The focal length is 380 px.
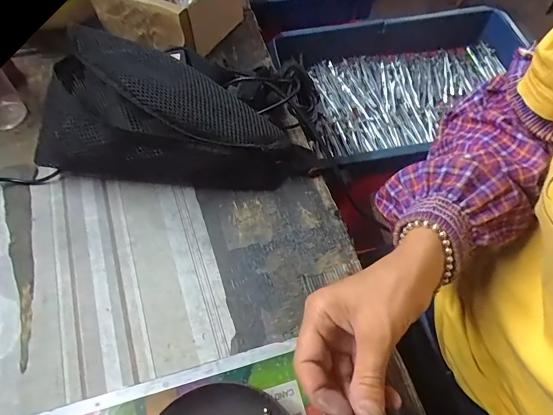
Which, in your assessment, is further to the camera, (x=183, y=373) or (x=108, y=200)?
(x=108, y=200)

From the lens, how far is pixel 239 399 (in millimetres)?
275

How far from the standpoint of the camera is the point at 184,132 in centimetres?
34.2

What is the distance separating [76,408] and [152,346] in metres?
0.07

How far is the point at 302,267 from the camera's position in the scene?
1.134ft

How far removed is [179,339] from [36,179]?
23.0 cm

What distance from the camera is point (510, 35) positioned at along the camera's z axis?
0.69 meters

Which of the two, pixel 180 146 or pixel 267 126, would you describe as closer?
pixel 180 146

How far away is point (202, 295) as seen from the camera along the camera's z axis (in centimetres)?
33.3

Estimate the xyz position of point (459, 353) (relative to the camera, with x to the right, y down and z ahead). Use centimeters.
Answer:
(18.2, 14.6, 37.4)

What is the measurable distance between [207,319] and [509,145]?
0.30 meters

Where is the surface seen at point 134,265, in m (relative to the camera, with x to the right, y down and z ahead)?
(-0.131, 0.054, 0.348)

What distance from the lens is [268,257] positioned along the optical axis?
13.83 inches

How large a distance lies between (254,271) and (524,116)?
0.27 metres

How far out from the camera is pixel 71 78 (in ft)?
1.15

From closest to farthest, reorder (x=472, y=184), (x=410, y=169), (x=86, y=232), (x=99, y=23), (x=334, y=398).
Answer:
(x=334, y=398)
(x=472, y=184)
(x=410, y=169)
(x=86, y=232)
(x=99, y=23)

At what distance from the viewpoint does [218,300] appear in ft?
1.08

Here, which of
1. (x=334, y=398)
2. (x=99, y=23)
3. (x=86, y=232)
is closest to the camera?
(x=334, y=398)

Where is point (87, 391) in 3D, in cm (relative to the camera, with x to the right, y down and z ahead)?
(-14.8, 14.4, 29.4)

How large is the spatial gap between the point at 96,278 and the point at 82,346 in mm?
59

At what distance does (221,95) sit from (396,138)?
0.33 m

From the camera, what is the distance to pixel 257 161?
37.1cm

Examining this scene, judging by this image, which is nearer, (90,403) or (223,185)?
(90,403)
